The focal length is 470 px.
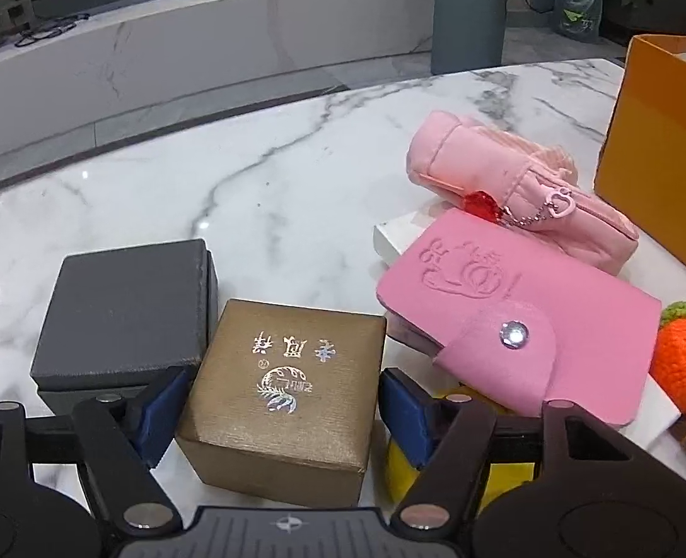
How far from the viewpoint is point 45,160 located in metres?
1.102

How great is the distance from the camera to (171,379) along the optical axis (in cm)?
12.6

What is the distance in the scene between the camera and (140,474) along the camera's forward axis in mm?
67

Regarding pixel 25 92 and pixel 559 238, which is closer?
pixel 559 238

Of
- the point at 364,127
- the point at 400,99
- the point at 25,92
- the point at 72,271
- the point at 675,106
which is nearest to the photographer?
the point at 72,271

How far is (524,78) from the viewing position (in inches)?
17.35

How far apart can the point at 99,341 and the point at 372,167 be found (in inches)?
8.17

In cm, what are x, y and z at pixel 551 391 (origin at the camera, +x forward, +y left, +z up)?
(13.0, -6.4, -3.4)

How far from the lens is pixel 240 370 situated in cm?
13.9

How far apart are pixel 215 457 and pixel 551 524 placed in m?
0.100

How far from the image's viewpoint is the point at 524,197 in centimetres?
18.9

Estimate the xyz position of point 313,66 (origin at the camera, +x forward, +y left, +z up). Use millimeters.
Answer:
(1488, 87, 720)

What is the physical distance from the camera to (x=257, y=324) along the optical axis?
0.152m

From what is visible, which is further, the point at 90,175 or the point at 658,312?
the point at 90,175

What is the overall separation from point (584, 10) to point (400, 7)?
1147 mm

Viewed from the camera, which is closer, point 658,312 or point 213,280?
point 658,312

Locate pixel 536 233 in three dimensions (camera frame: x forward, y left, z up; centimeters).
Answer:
(18.9, -8.3, 1.9)

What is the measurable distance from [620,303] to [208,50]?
56.29 inches

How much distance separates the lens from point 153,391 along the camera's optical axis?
0.374ft

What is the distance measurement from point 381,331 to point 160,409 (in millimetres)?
74

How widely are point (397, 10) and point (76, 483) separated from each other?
170.7 cm

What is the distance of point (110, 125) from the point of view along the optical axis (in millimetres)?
1230

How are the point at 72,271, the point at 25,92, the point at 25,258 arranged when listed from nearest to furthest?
the point at 72,271 < the point at 25,258 < the point at 25,92
